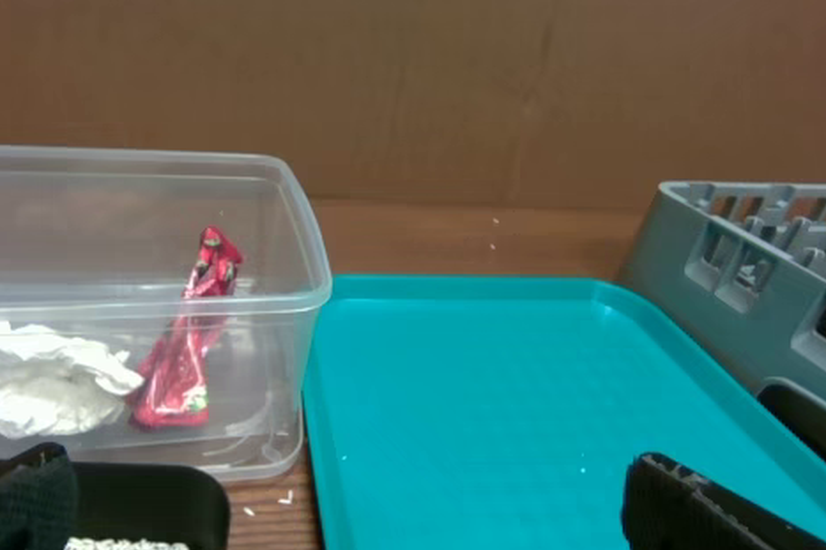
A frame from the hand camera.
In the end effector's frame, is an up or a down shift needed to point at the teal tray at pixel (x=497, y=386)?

down

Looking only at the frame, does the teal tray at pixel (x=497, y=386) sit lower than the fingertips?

no

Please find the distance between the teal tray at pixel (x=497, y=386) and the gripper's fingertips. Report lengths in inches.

12.1

